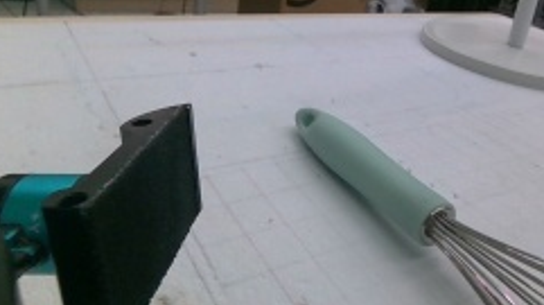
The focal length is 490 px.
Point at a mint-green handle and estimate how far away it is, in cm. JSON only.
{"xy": [400, 197], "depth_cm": 22.7}
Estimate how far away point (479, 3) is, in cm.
155.6
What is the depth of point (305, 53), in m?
0.450
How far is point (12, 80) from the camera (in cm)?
30.4
